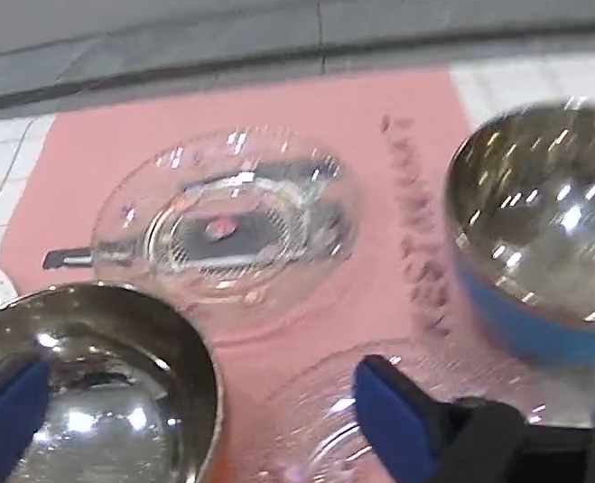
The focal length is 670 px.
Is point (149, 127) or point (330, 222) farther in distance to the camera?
point (149, 127)

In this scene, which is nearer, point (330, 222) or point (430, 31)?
point (330, 222)

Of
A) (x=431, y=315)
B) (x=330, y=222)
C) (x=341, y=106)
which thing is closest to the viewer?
(x=431, y=315)

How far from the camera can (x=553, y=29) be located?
47.15 inches

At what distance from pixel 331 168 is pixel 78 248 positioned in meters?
0.154

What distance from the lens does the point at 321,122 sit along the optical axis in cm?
42.6

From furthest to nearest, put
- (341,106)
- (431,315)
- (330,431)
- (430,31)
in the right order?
(430,31), (341,106), (431,315), (330,431)

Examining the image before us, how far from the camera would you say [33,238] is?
0.388 m

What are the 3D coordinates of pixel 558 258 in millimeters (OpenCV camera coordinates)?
(117, 9, 287)

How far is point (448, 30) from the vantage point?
123.9 cm

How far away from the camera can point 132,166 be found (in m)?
0.427

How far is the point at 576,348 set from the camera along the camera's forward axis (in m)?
0.240

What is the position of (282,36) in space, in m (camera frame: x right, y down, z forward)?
(-0.025, -0.405, 1.302)

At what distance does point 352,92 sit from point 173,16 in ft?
3.471

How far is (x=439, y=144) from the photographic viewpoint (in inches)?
15.55

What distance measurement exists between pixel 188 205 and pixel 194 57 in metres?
0.986

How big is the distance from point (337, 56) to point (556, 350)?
105.0 centimetres

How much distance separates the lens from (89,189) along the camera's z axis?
16.35 inches

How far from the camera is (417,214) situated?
35.9cm

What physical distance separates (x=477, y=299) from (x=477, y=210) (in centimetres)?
4.5

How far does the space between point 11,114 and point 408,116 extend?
108.9cm

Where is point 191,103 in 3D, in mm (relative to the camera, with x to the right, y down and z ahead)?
(-74, -98, 468)

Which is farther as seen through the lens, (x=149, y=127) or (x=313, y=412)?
(x=149, y=127)
